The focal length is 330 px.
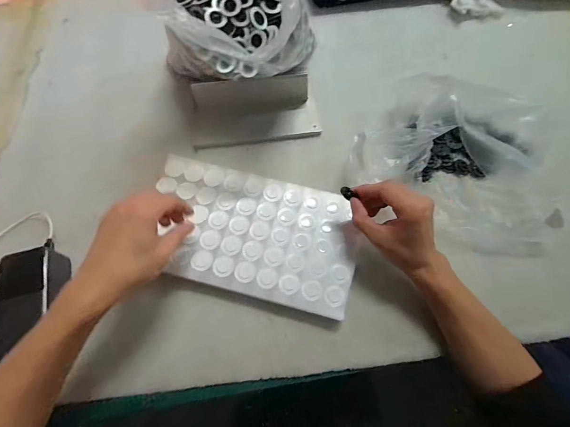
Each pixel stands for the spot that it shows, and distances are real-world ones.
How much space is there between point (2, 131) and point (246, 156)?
1.264ft

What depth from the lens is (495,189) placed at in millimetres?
460

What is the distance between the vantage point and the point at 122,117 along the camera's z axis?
0.550 m

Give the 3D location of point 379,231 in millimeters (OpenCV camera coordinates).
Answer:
(109, 20, 376)

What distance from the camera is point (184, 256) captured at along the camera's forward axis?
43.4 cm

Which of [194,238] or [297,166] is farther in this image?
[297,166]

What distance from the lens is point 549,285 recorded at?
42.0 cm

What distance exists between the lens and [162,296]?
43.3cm

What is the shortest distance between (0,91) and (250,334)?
577 mm

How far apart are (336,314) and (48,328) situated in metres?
0.277

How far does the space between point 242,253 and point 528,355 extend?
355 millimetres

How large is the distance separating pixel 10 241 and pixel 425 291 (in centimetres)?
52.5

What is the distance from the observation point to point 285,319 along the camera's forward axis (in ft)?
1.369

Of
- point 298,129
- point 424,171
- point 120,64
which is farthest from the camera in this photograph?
point 120,64

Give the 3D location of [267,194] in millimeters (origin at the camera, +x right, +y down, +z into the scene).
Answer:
(-23, -26, 465)

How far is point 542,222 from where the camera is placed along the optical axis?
1.435 ft

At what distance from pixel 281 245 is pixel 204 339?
0.148 meters

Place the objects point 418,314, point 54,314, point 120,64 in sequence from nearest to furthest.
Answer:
point 54,314, point 418,314, point 120,64

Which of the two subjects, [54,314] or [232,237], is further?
[232,237]

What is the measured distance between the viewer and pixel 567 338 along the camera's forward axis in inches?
15.41

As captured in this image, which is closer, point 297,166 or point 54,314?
point 54,314

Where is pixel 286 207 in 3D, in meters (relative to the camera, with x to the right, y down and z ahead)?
(0.003, -0.009, 0.456)

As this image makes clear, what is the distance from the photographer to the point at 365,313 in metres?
0.420
